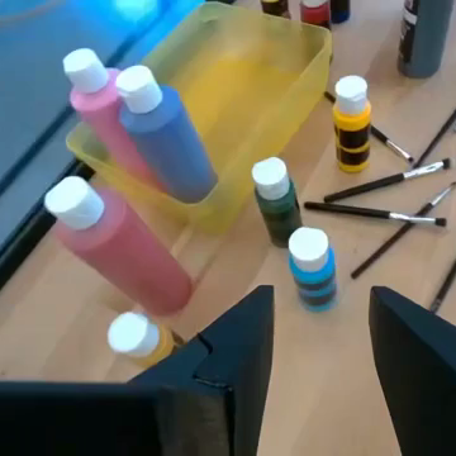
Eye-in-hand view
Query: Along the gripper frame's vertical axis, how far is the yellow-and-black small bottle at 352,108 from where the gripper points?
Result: You'd move 0.035 m up.
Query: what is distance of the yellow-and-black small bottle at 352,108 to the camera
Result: I'd estimate 0.350 m.
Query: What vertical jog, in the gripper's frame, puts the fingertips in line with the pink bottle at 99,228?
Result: Shift 0.032 m down.
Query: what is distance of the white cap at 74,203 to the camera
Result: I'd estimate 0.245 m.
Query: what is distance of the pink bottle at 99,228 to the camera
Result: I'd estimate 0.262 m.
